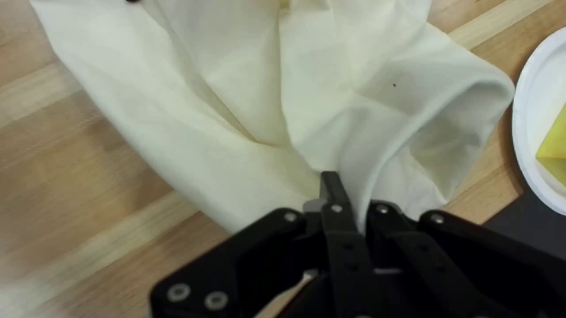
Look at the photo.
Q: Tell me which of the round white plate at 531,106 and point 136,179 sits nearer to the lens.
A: The round white plate at 531,106 and point 136,179 differ in depth, and the closer of them is point 136,179.
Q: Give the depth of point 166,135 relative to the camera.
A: The camera is separated from point 166,135 by 24.2 cm.
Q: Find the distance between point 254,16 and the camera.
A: From the viewpoint of this photo, point 254,16 is 25.5 cm away.
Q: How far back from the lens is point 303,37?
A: In camera coordinates, point 303,37 has a depth of 23.6 cm.
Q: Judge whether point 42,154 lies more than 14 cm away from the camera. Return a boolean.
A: True
